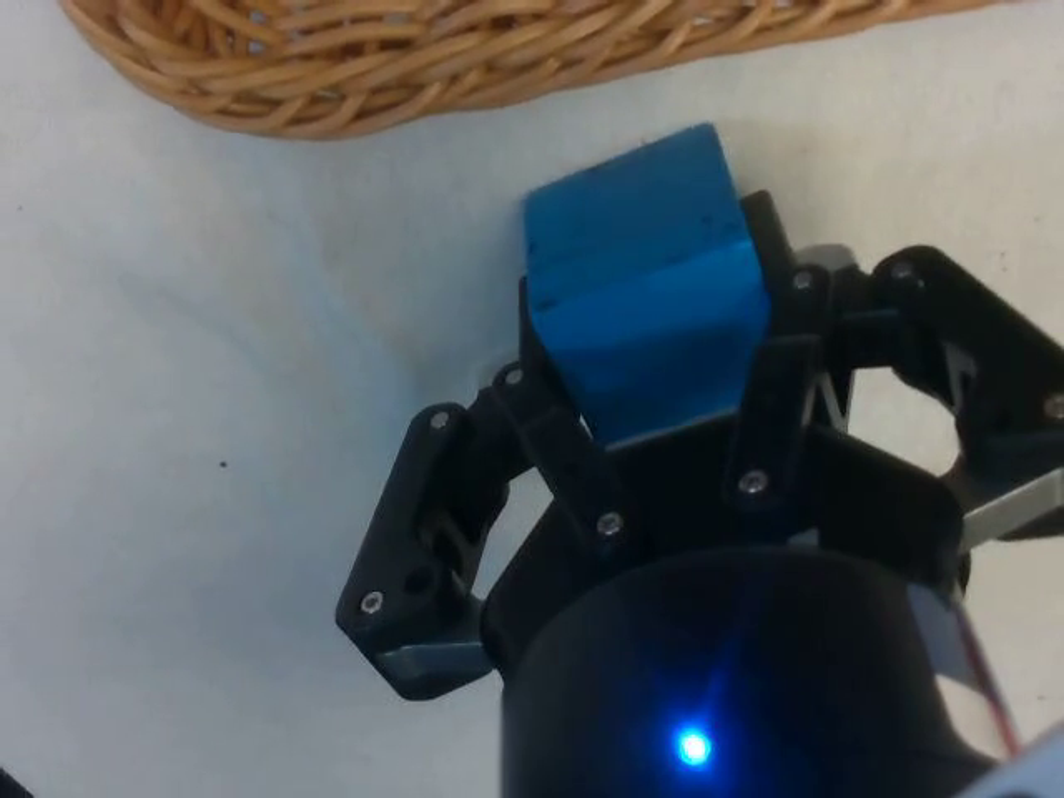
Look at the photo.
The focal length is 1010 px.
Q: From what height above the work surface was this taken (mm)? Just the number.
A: 226
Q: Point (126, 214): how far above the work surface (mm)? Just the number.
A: 0
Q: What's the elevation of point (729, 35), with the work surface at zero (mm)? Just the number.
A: 59
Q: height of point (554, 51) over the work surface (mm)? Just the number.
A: 58
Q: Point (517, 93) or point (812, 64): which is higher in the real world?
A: point (517, 93)
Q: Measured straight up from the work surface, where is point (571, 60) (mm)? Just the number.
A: 58
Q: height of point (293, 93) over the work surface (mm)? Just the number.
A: 59
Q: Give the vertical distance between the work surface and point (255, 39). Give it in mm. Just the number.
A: 51
